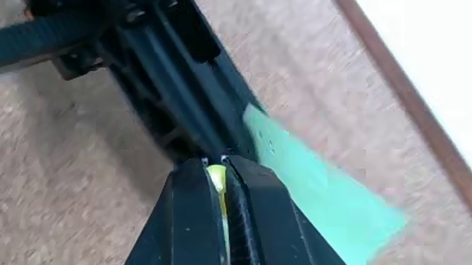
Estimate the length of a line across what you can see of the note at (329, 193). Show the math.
Real size: about 5.0 cm
Opposite edges: (245, 109), (383, 247)
Size in pixels = sqrt((383 - 245)^2 + (247 - 109)^2) = 195 px
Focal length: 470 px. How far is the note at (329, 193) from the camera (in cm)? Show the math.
Depth = focal length * real size / size in pixels = 470 * 5.0 / 195 = 12.1 cm
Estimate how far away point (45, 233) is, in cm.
15.7
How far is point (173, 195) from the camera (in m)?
0.078
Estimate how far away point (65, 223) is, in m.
0.161
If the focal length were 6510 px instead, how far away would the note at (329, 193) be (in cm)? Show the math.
Depth = focal length * real size / size in pixels = 6510 * 5.0 / 195 = 166.9 cm
